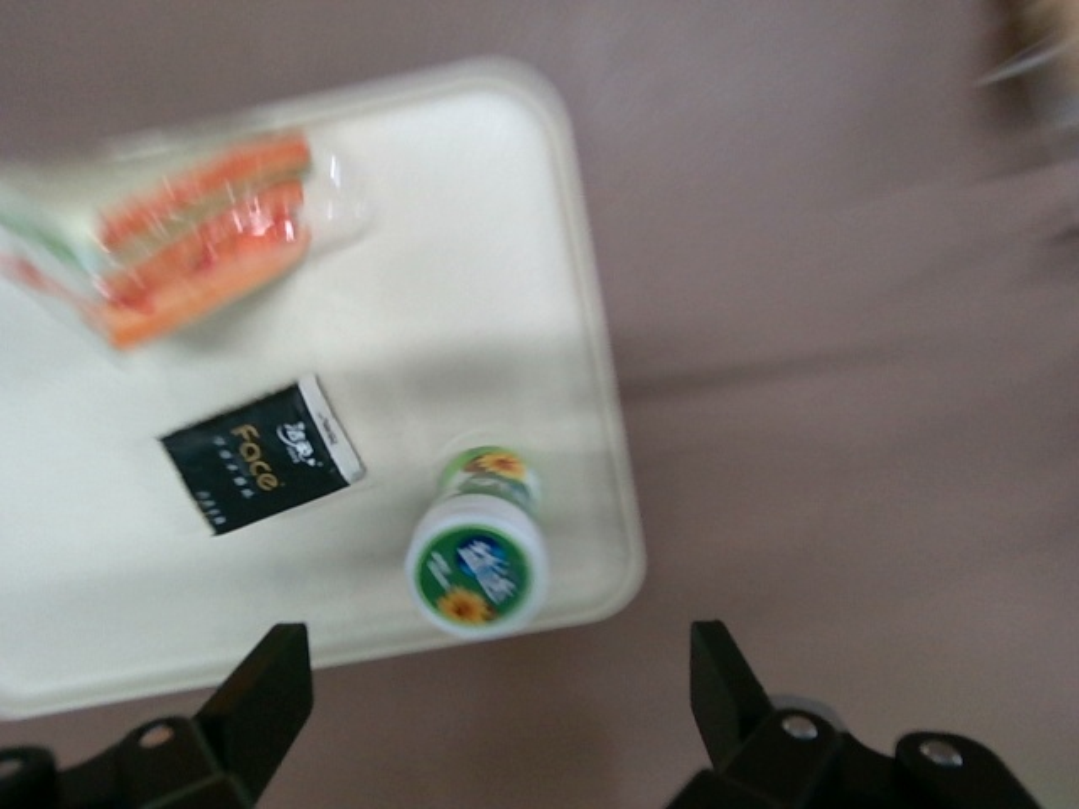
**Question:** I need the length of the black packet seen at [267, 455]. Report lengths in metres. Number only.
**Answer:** 0.074

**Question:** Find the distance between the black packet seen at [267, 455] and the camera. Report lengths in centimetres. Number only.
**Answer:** 29.4

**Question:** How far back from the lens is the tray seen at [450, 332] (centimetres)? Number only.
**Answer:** 30.7

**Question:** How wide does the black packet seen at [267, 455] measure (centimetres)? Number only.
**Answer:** 5.1

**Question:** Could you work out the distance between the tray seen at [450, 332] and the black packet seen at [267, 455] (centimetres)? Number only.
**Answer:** 10.1

